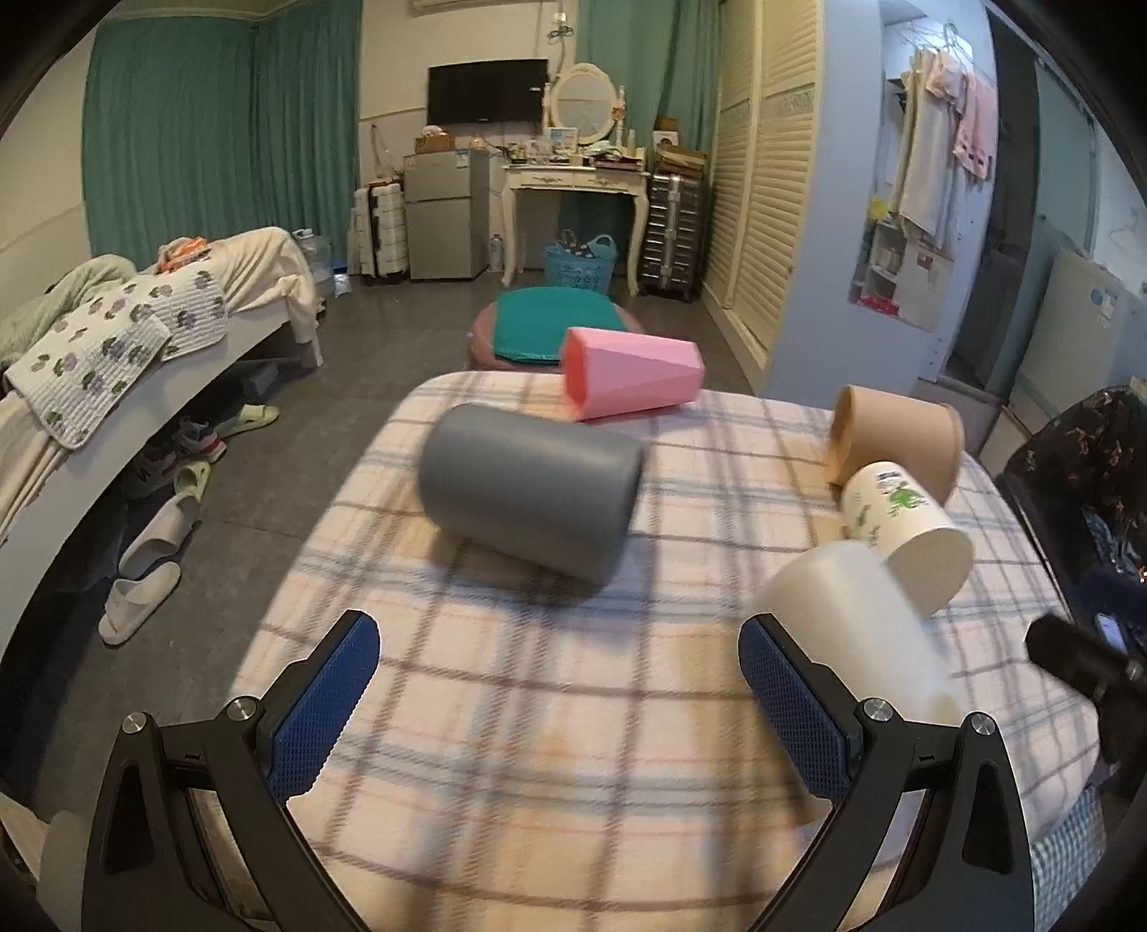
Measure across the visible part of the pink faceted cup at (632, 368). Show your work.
Physical size ≈ 6.0 cm
Endpoints: (632, 332), (632, 413)
Size in the image = 413 − 332 = 81 px
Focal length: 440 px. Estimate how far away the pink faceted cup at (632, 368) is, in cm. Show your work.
Depth = focal length × physical size / size in the image = 440 × 6.0 / 81 = 32.6 cm
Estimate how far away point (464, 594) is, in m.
0.208
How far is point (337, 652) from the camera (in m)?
0.085
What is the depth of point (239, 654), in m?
0.651
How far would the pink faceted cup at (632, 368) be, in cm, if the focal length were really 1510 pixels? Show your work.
Depth = focal length × physical size / size in the image = 1510 × 6.0 / 81 = 111.9 cm
